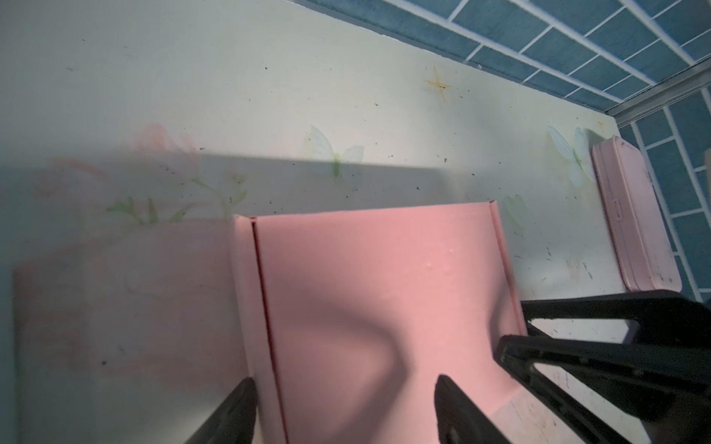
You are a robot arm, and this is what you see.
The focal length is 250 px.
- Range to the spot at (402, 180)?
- Around 19.8 centimetres.
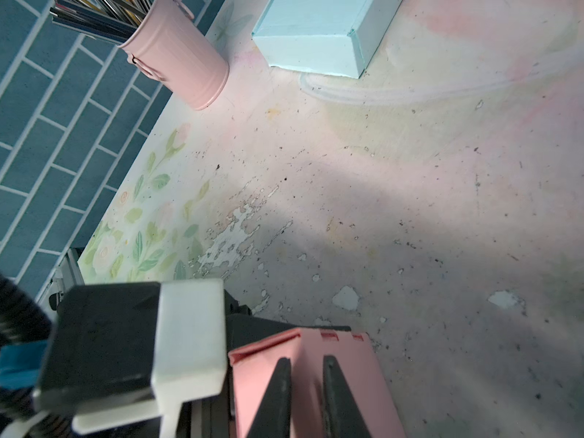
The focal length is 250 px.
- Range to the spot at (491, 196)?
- Around 16.4 centimetres.
